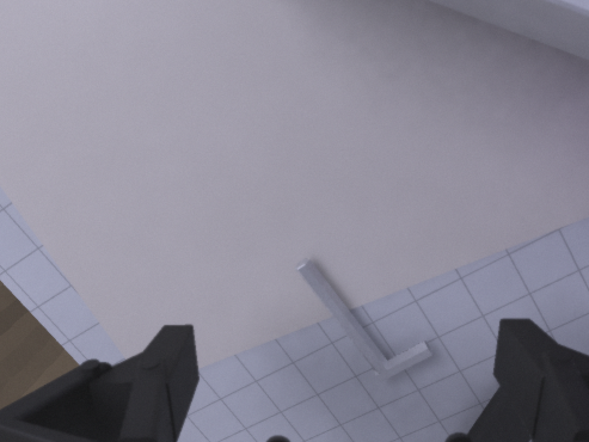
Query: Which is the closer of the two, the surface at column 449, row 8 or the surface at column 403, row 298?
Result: surface at column 449, row 8
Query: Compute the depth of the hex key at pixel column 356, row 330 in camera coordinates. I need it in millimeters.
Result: 187
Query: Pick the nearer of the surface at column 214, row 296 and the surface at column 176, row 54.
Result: surface at column 176, row 54
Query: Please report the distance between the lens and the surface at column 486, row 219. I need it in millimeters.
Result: 174
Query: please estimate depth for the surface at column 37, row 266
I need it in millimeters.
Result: 197
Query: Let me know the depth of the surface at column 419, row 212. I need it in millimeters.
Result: 175
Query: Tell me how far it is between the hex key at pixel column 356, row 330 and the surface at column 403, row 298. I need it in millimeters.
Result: 22
